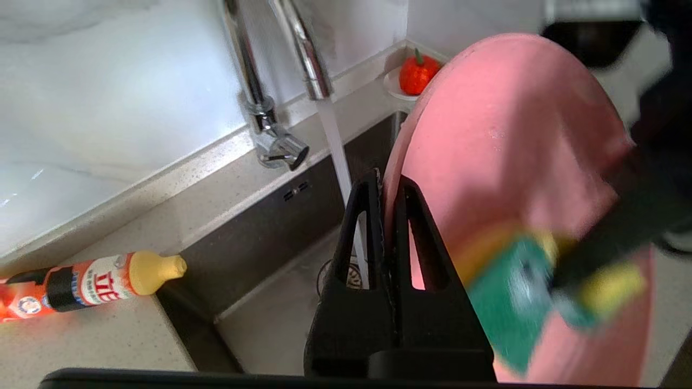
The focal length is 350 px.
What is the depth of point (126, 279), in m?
0.381
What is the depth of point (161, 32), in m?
0.378
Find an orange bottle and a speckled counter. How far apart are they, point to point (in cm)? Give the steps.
Orange bottle: at (92, 281), depth: about 38.1 cm
Speckled counter: at (81, 346), depth: about 38.5 cm
Offset across the image: about 7.4 cm
Depth offset = 38.5 - 38.1 = 0.4 cm
Distance = sqrt(offset across the image^2 + depth offset^2) = sqrt(7.4^2 + 0.4^2) = 7.4 cm
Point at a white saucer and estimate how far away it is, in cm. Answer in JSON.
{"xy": [398, 92], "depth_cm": 59.2}
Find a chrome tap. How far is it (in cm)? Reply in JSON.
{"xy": [303, 48], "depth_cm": 26.4}
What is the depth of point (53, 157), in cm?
38.2
